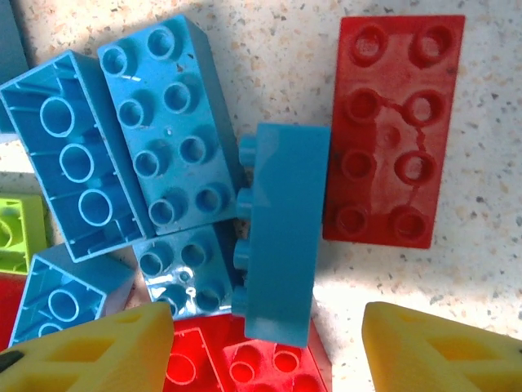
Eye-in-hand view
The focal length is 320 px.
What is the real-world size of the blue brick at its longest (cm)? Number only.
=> 6.3
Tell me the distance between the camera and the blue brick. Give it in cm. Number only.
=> 8.8
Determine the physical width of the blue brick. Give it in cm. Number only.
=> 2.0
